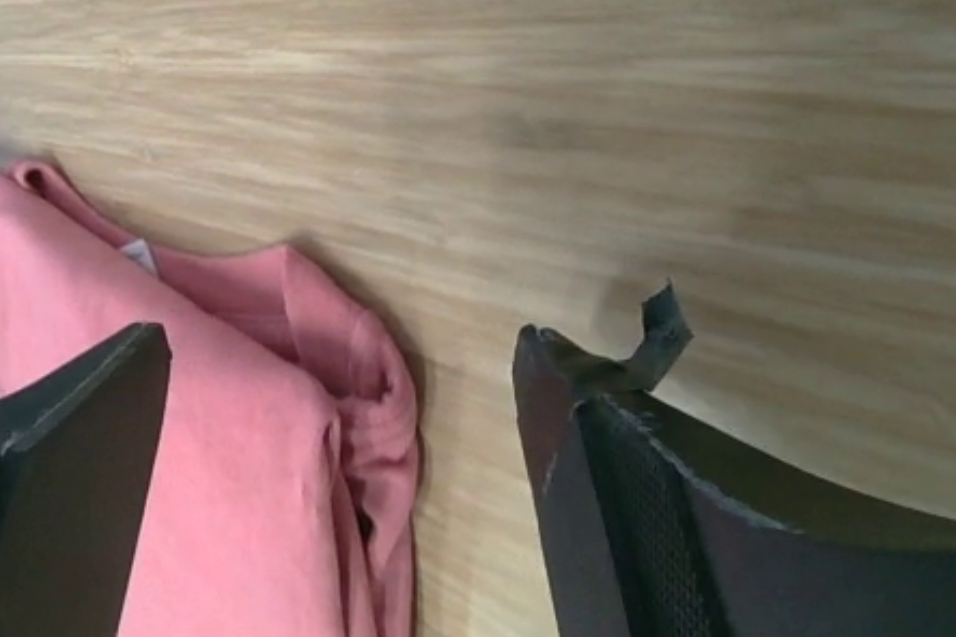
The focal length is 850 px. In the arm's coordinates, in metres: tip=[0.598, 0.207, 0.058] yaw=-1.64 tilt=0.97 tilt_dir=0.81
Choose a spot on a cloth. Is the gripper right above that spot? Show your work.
Cloth: at (268, 618)
Spot straight below the gripper: (475, 291)
Gap right in the picture ≈ -0.053 m
Gap up in the picture ≈ -0.109 m
Picture right, in the arm's axes = (cos(yaw), sin(yaw)) = (cos(-1.64), sin(-1.64)) = (-0.069, -0.998)
Picture up, in the arm's axes = (-sin(yaw), cos(yaw)) = (0.998, -0.069)
Move = gap right × picture right + gap up × picture up = -0.053 × (-0.069, -0.998) + (-0.109) × (0.998, -0.069) = (-0.105, 0.060) m
Target = tip + move = (0.598, 0.207) + (-0.105, 0.060) = (0.493, 0.267) m
Length of the move = √((-0.105)² + 0.060²) = 0.121 m
Lined up (within 0.02 m)? 0.121 ≥ 0.02, so no
